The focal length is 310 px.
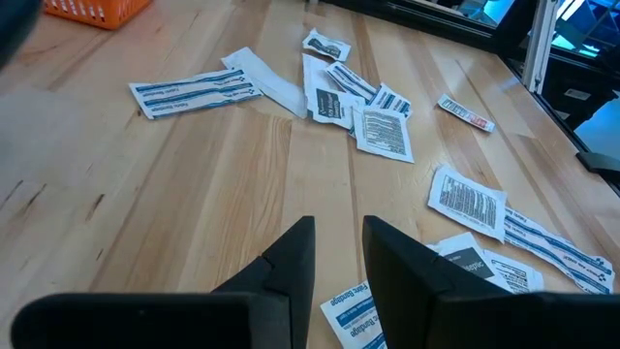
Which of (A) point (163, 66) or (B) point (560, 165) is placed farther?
(B) point (560, 165)

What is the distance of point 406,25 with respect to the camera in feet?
1.531

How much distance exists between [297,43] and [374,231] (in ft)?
0.962

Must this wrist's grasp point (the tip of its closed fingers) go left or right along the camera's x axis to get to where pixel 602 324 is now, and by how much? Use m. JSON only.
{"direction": "right", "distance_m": 0.023}

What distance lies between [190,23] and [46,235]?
9.50 inches

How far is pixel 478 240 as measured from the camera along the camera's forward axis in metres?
0.205

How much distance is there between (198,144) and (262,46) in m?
0.159

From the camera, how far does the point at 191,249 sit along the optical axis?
15.2cm

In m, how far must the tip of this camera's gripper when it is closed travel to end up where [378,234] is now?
0.022

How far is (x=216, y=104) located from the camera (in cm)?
23.0

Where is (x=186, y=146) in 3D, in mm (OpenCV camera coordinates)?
(-79, -19, 196)

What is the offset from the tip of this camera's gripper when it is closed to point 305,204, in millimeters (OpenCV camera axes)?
(-14, -3, 80)

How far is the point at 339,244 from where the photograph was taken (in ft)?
0.579

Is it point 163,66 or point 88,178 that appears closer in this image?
point 88,178

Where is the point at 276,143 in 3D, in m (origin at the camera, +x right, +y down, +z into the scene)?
(-0.025, -0.023, 0.219)

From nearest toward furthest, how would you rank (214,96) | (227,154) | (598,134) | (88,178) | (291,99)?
(88,178)
(227,154)
(214,96)
(291,99)
(598,134)

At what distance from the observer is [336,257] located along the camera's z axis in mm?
170

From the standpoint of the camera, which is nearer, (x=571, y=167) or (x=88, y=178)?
(x=88, y=178)

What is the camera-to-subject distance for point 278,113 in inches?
9.58

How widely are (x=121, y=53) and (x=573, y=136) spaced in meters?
0.472

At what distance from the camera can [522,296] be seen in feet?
0.122

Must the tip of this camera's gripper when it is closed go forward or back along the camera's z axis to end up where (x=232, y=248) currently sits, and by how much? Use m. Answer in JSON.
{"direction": "forward", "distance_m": 0.048}

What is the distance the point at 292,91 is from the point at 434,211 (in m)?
0.149

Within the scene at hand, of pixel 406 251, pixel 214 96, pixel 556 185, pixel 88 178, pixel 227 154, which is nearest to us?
pixel 406 251

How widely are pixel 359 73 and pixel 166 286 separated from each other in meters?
0.269

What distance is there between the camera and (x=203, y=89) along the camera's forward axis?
0.780 feet

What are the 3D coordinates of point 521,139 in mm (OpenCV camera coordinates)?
(217, -40, 322)
